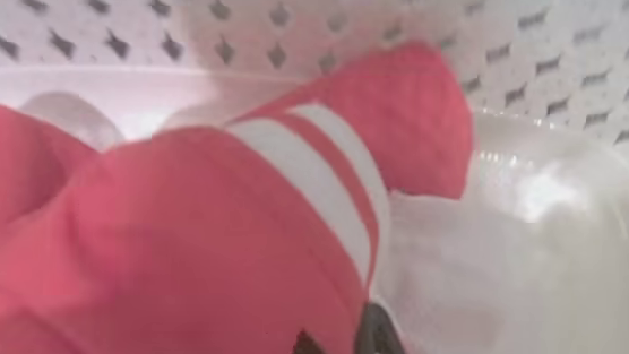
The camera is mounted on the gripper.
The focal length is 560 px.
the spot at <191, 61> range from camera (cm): 13
